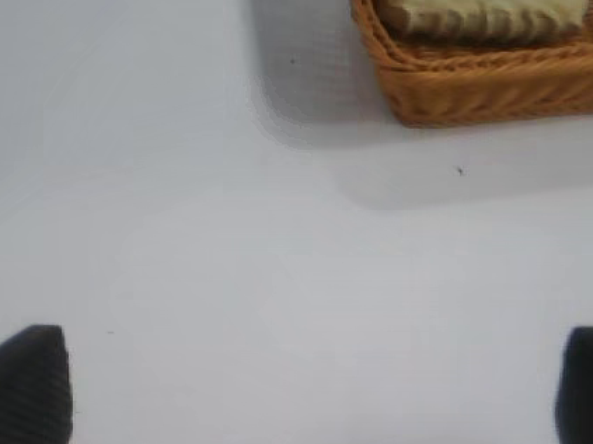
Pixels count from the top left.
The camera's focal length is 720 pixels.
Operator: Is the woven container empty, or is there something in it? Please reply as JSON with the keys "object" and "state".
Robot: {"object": "woven container", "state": "has something in it"}
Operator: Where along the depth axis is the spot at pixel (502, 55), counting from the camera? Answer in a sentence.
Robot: In this image, the depth of the spot at pixel (502, 55) is roughly 37.2 centimeters.
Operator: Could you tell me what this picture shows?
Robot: A mostly bare white surface with a few dark specks, a brown woven basket holding something pale and ridged at the top right, and dark gripper fingertips at the lower left and right edges.
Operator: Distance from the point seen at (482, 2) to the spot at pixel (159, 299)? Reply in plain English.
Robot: Straight-line distance, the spot at pixel (159, 299) to the point seen at (482, 2): 26.1 centimeters.
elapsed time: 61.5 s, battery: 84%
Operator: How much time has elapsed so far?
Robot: The elapsed time is 61.5 s.
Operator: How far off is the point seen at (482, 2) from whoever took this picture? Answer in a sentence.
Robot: The point seen at (482, 2) has a depth from the camera of 43.8 centimeters.
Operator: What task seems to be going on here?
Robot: Unclear, perhaps moving things near a basket
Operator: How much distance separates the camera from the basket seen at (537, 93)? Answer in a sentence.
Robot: The basket seen at (537, 93) lies at roughly 40.3 centimeters from the camera.
